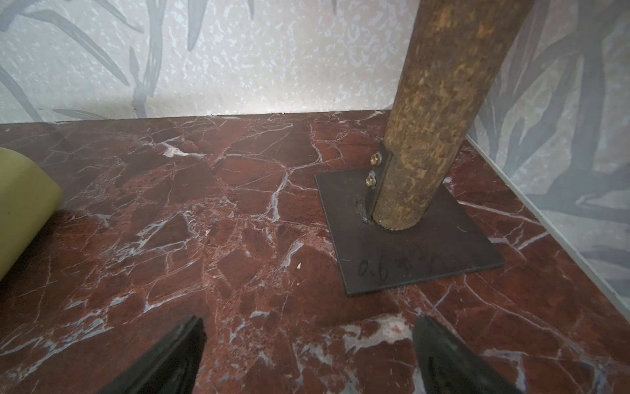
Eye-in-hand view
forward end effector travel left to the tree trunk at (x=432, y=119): 83 millimeters
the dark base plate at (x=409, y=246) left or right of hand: right
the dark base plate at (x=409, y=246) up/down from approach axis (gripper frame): down: 42 millimeters
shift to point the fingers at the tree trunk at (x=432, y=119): right: 77 millimeters, up: 68 millimeters
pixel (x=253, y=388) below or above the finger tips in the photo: below
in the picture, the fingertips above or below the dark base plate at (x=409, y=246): below
